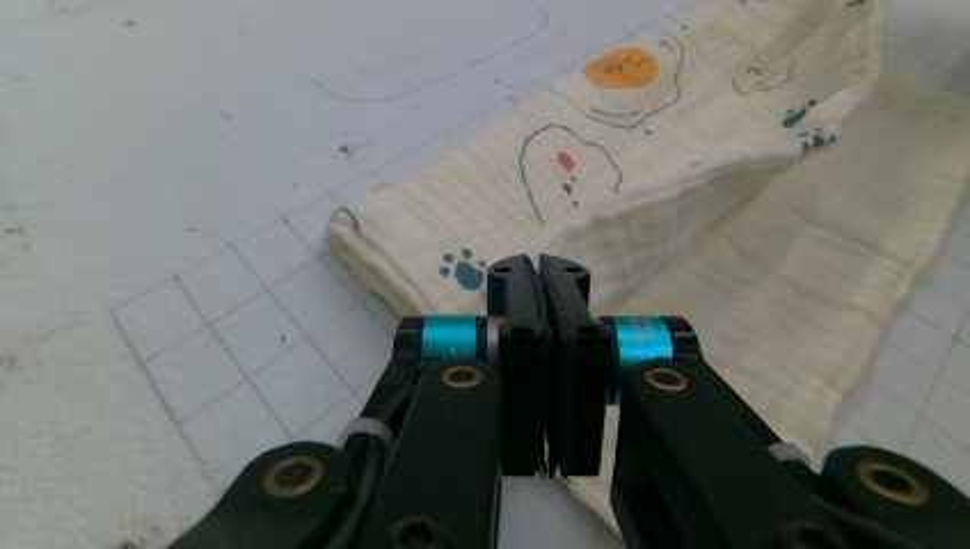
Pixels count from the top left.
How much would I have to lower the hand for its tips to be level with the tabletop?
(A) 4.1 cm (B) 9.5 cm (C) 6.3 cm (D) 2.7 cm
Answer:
A
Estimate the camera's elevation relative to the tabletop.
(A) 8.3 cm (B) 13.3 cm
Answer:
B
